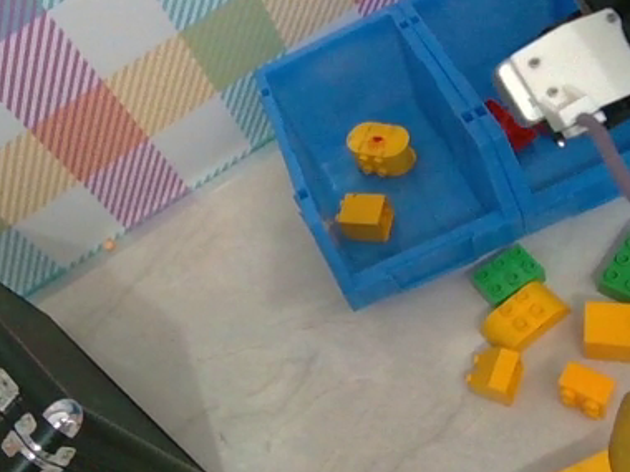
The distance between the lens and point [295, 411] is 55 centimetres.
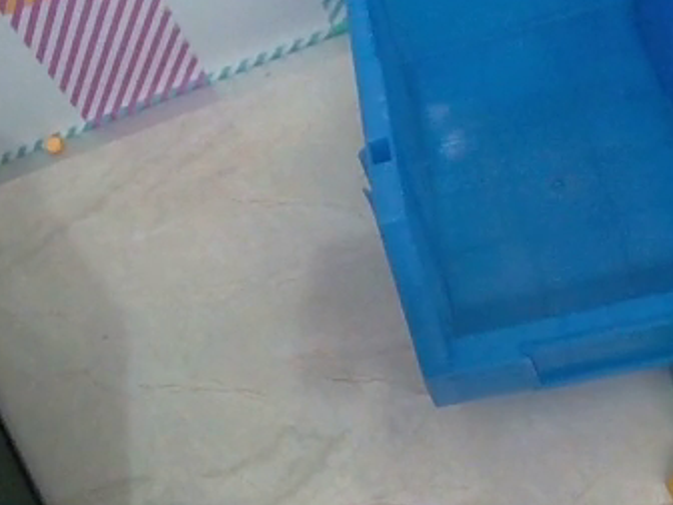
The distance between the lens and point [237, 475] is 36 centimetres.
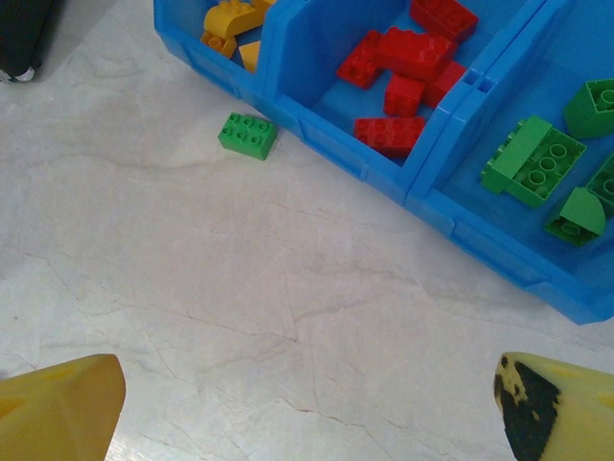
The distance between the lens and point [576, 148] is 31 centimetres.
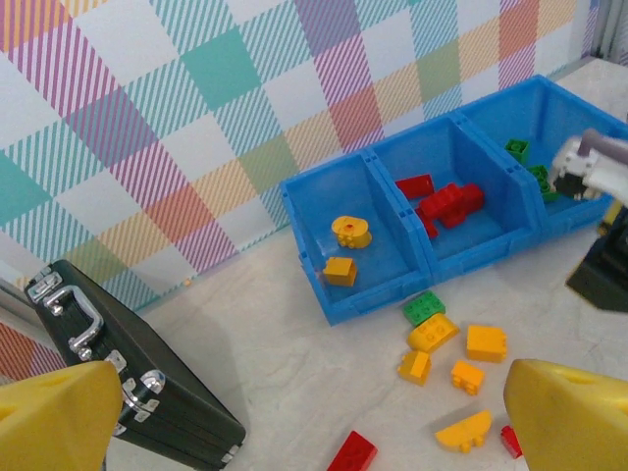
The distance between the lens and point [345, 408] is 49 centimetres.
